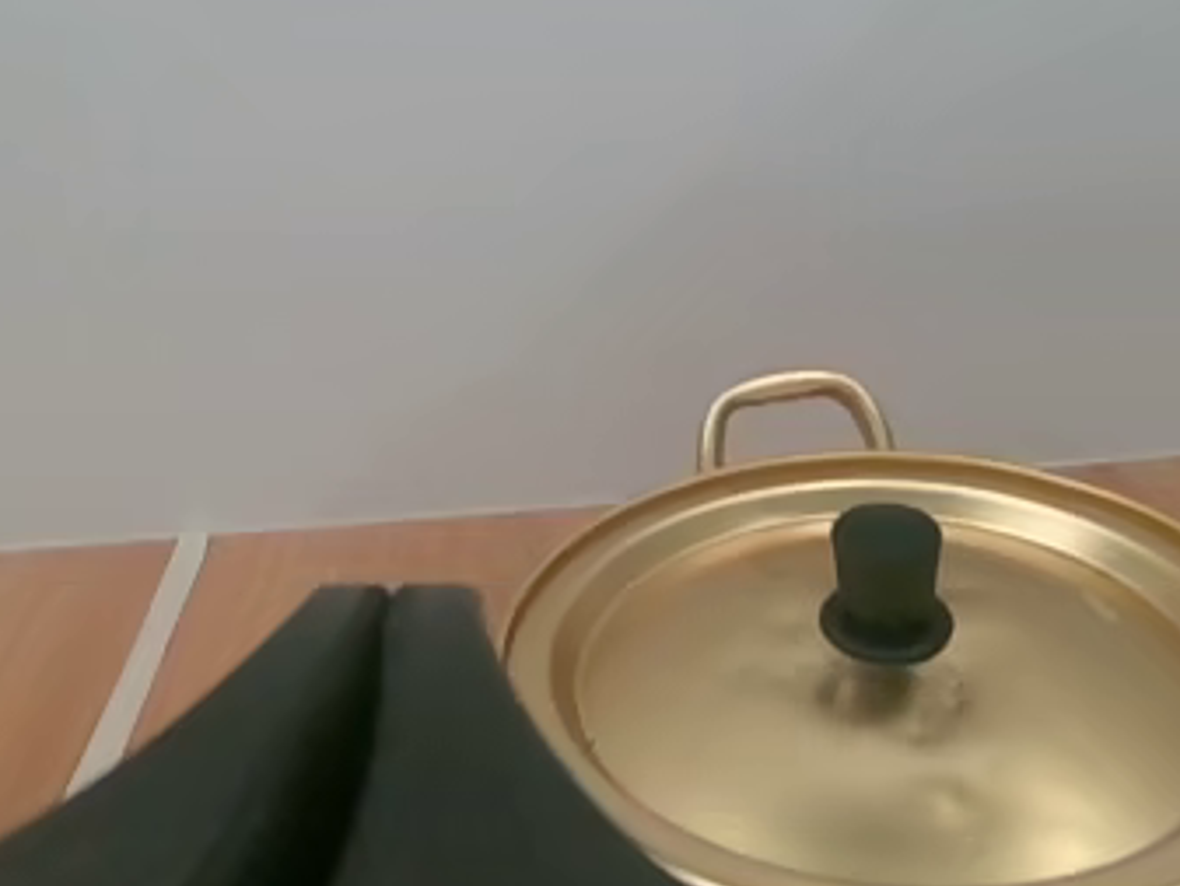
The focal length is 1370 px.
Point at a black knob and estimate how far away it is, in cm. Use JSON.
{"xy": [887, 583], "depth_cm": 27.9}
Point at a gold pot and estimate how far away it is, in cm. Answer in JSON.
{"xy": [936, 751], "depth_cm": 25.8}
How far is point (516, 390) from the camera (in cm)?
49.7
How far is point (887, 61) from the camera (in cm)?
45.1
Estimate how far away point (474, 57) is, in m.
0.452
